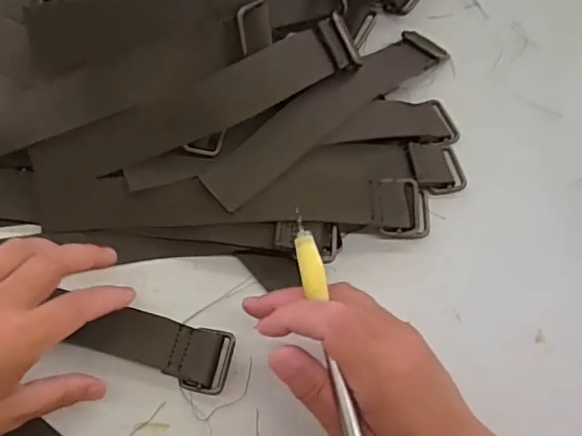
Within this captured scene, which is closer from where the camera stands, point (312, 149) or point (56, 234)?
point (56, 234)

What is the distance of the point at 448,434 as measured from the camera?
28.0cm

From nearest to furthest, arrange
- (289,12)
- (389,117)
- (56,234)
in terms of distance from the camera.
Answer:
(56,234)
(289,12)
(389,117)

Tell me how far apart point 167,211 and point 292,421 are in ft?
0.542

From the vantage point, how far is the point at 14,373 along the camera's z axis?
247 millimetres

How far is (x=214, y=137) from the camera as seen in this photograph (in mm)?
379

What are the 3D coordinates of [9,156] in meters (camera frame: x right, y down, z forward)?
(-0.198, -0.045, 0.357)

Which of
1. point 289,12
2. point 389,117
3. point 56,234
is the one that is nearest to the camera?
point 56,234

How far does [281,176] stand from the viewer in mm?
384

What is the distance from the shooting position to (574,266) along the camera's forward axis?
42.0cm

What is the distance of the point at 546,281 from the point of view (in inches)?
16.50

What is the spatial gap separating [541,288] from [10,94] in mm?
392

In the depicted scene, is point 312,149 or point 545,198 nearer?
point 312,149

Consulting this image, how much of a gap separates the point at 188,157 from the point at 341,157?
0.107m

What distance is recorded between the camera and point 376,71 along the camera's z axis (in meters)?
0.458

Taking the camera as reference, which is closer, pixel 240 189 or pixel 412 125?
pixel 240 189

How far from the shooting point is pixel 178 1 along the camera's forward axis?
0.343 meters

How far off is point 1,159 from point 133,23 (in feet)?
0.430

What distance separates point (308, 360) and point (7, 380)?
6.13 inches

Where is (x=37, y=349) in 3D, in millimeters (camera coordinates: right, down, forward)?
(-132, 68, 255)

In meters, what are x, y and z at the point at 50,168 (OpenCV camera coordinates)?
(-0.166, -0.035, 0.355)

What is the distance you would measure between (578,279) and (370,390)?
22.0 centimetres

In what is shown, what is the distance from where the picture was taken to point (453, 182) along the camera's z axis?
446 mm
